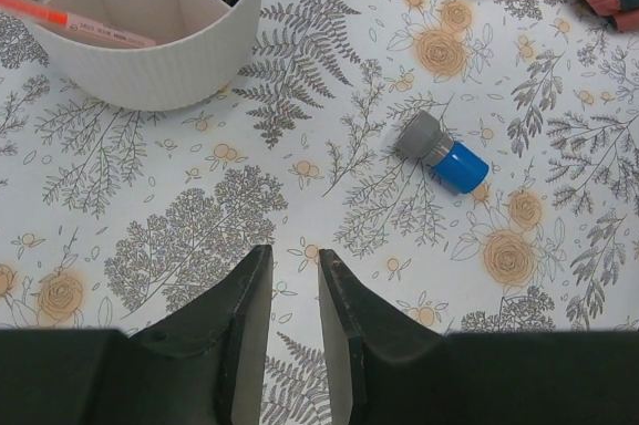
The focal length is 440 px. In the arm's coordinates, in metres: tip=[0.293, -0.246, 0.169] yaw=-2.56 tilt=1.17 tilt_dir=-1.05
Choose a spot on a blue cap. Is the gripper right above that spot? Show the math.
Blue cap: at (460, 167)
Going straight down, the gripper lands at: (268, 293)
Error right in the picture ≈ 0.128 m
Error up in the picture ≈ 0.084 m
Picture right, in the arm's axes = (cos(yaw), sin(yaw)) = (cos(-2.56), sin(-2.56)) = (-0.836, -0.549)
Picture up, in the arm's axes = (-sin(yaw), cos(yaw)) = (0.549, -0.836)
Move = error right * picture right + error up * picture up = 0.128 * (-0.836, -0.549) + 0.084 * (0.549, -0.836) = (-0.061, -0.140) m
New position = tip + move = (0.293, -0.246) + (-0.061, -0.140) = (0.232, -0.386) m
Distance to move = sqrt((-0.061)^2 + (-0.140)^2) = 0.153 m
Lined up (within 0.02 m)? 0.153 >= 0.02, so no
